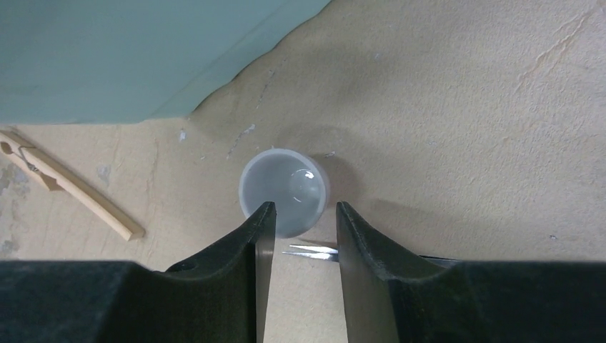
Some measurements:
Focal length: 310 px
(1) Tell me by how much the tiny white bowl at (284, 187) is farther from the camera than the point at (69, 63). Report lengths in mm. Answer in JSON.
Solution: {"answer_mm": 66}
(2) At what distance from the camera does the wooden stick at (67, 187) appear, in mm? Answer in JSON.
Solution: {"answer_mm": 245}
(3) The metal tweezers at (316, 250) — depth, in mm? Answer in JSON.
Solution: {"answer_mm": 189}
